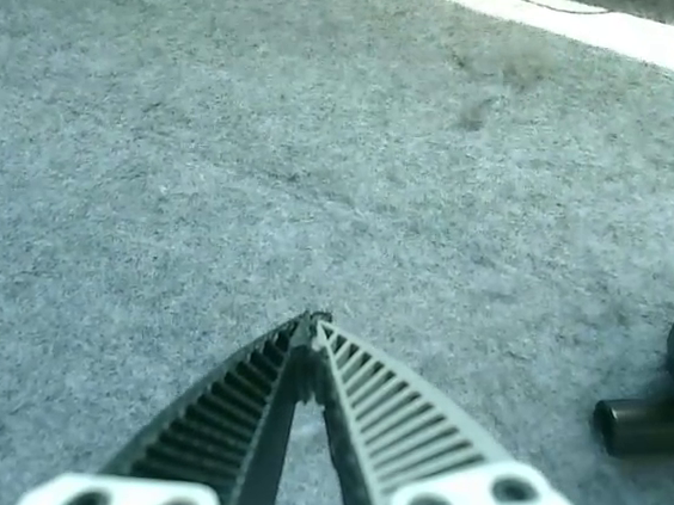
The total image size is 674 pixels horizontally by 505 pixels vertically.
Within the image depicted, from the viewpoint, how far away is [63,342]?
0.212 m

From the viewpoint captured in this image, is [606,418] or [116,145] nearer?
[606,418]

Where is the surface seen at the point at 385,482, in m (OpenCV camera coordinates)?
(0.007, 0.035, 0.083)

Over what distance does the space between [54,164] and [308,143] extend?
0.403 feet

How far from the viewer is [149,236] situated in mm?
237

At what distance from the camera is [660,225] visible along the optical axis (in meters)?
0.234

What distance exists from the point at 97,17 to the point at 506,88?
0.240 meters

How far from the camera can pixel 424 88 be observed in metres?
0.282

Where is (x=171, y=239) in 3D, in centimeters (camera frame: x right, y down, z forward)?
(-7.3, -0.6, 23.7)

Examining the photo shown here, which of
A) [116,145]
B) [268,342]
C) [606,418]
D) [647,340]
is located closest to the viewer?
[268,342]

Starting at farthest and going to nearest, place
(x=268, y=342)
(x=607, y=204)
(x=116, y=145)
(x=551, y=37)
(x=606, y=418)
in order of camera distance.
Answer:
1. (x=551, y=37)
2. (x=116, y=145)
3. (x=607, y=204)
4. (x=606, y=418)
5. (x=268, y=342)

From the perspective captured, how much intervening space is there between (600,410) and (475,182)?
11.0cm

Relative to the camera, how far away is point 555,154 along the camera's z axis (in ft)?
0.840

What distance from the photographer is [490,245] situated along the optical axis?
231mm

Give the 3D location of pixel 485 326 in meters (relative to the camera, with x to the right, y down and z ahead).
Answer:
(0.058, 0.029, 0.212)

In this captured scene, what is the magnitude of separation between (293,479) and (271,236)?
0.325 ft

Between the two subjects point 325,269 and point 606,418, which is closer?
point 606,418

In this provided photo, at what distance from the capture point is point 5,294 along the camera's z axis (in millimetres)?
224

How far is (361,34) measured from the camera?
30.6cm

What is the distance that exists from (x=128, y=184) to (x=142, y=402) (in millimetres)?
106

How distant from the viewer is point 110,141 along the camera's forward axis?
0.877 ft

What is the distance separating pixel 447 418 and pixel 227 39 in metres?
0.272

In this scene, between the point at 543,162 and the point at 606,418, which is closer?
the point at 606,418
